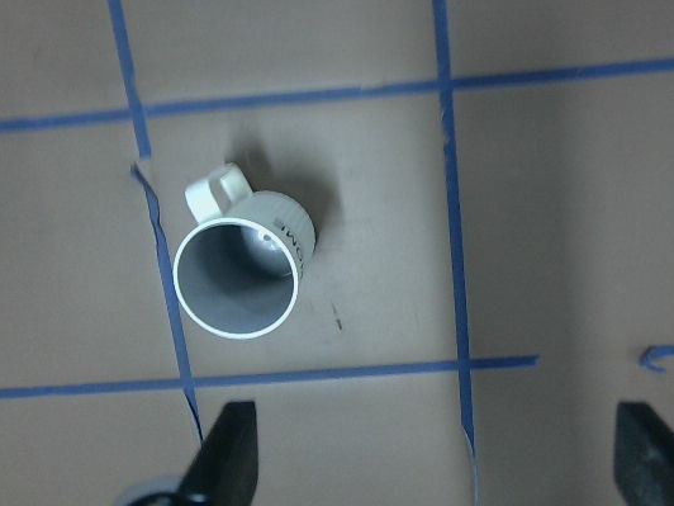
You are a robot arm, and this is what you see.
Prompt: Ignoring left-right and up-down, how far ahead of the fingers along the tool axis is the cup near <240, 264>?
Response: Something like 31.4cm.

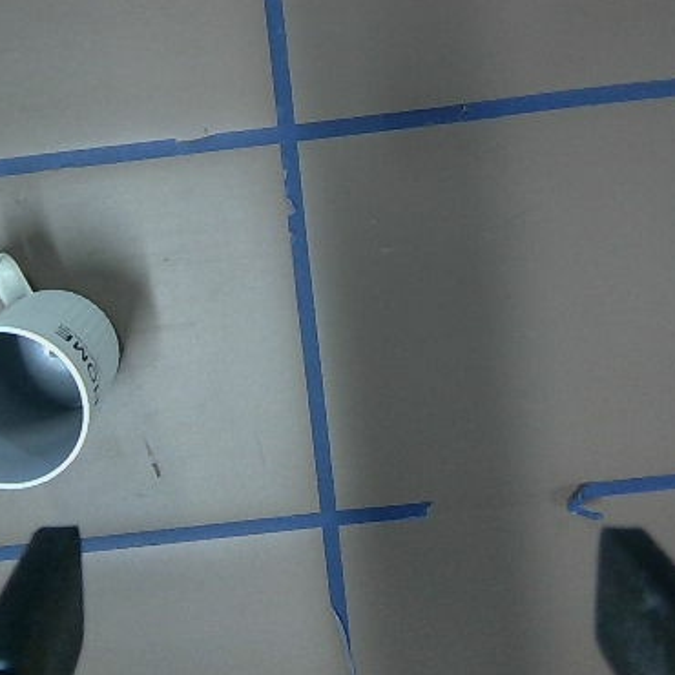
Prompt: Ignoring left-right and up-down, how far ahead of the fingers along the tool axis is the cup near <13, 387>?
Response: Something like 33.4cm.

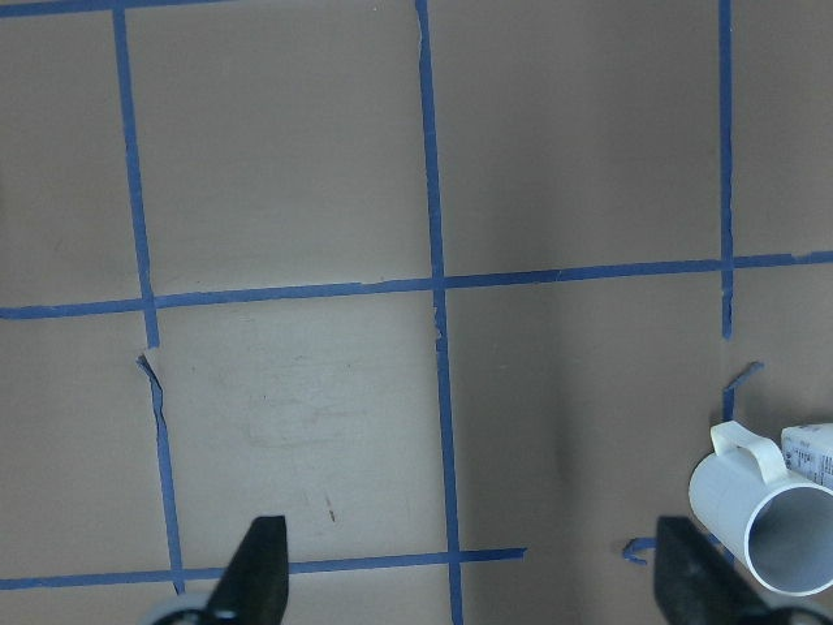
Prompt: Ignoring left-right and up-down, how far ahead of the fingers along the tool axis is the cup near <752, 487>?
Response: Something like 27.4cm.

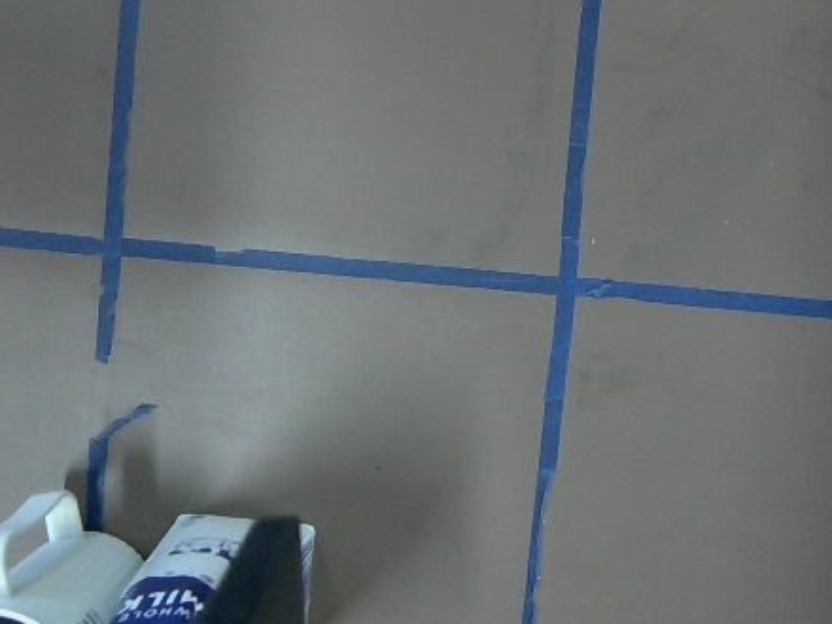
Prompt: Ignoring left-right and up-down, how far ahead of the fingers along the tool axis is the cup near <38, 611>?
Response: Something like 22.0cm.

